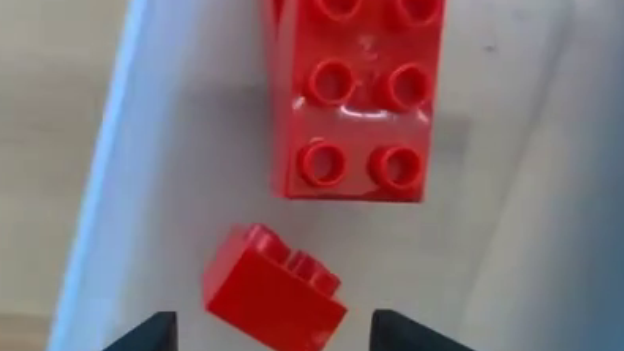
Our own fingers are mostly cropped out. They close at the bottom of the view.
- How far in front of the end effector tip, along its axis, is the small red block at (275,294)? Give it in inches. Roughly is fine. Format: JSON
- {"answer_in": 1}
